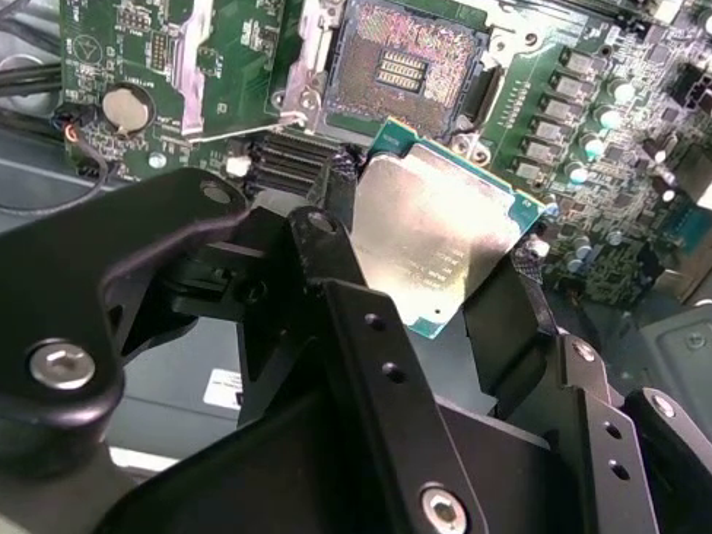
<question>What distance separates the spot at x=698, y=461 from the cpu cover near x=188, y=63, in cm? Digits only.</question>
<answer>23.6</answer>
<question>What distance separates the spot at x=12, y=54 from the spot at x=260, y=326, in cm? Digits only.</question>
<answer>24.1</answer>
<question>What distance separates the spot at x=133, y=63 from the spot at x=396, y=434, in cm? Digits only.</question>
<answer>23.6</answer>
